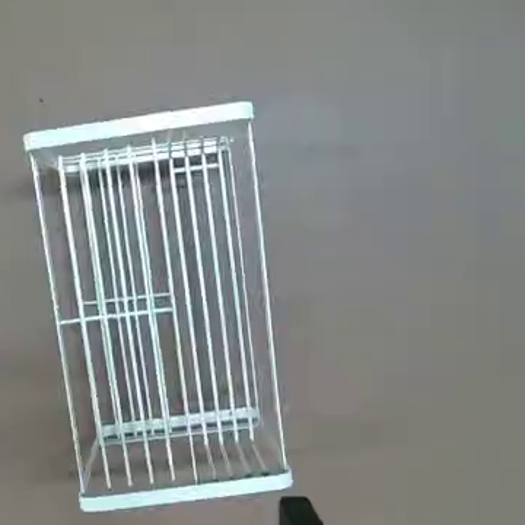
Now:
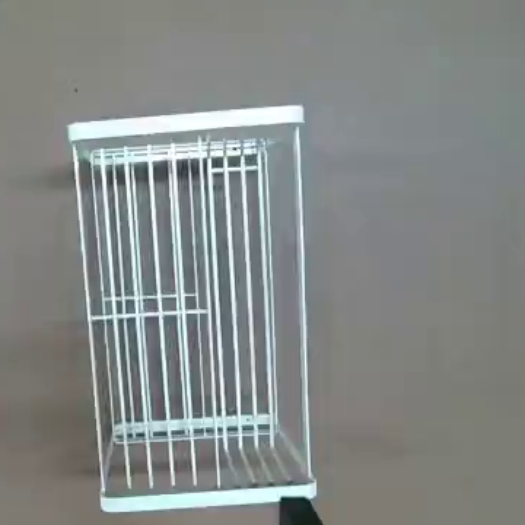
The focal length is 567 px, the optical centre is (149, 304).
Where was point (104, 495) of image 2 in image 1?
[83, 495]
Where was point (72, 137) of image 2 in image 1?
[28, 147]
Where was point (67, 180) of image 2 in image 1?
[30, 190]
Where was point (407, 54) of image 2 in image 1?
[358, 48]
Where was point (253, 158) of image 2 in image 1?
[213, 156]
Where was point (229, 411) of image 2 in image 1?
[207, 408]
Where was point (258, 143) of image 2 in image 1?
[219, 141]
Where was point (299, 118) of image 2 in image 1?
[250, 114]
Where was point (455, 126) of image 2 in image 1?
[410, 115]
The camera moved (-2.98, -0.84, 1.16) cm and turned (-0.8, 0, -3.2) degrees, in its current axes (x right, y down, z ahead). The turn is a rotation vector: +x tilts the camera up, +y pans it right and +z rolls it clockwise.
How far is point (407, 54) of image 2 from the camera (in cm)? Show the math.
In image 1: (358, 48)
Lens distortion: small
Corrected for the turn = (358, 48) rotated by (0.8, 0, 3.2) degrees = (374, 51)
Disparity in x = 374 − 407 = -33 px
Pixels from centre = 374 − 149 = 225 px
Depth = (focal length × move right − pixels from centre × move ahead) / disparity = (567 × (-2.98) − 225 × 1.16) / (-33) = (-1689.66 − 261) / (-33) = -1950.66 / (-33) = 59.1 cm
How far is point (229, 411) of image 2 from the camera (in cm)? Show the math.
In image 1: (207, 408)
Lens distortion: small
Corrected for the turn = (207, 408) rotated by (0.8, 0, 3.2) degrees = (201, 403)
Disparity in x = 201 − 229 = -28 px
Pixels from centre = 201 − 149 = 52 px
Depth = (focal length × move right − pixels from centre × move ahead) / disparity = (567 × (-2.98) − 52 × 1.16) / (-28) = (-1689.66 − 60.32) / (-28) = -1749.98 / (-28) = 62.5 cm
